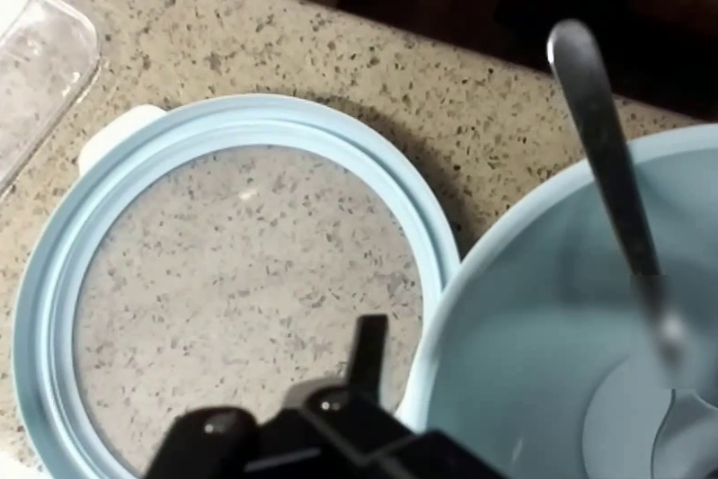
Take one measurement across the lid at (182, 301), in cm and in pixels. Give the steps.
Physical size ≈ 18.4 cm
Edges: (14, 374), (431, 195)
Size in the image = √((431 - 14)² + (374 - 195)²) = 454 px
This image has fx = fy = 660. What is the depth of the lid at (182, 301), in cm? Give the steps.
Depth = focal length × physical size / size in the image = 660 × 18.4 / 454 = 26.7 cm
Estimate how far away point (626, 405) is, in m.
0.249
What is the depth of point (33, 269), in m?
0.276
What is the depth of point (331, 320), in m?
0.271
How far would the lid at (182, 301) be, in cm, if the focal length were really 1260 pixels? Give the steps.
Depth = focal length × physical size / size in the image = 1260 × 18.4 / 454 = 51.1 cm
